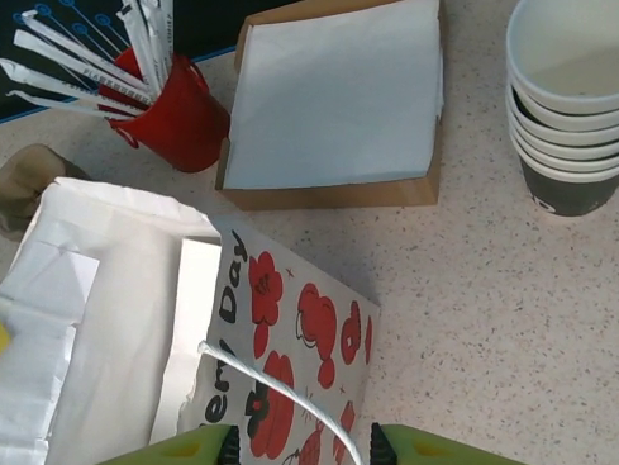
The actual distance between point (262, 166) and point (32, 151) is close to 0.285 m.
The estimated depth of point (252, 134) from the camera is 0.507 m.
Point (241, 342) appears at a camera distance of 0.213 m.
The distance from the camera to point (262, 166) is 0.485 m.
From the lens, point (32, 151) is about 0.563 m away.
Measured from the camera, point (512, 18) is 0.274 m away.
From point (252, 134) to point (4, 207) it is 0.304 m.
